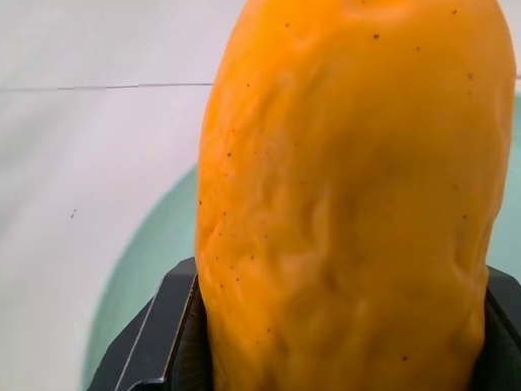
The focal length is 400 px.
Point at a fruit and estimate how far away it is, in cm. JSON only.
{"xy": [358, 121], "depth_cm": 5.3}
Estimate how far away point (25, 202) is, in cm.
27.6
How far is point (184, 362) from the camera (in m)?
0.062
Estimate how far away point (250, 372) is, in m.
0.061
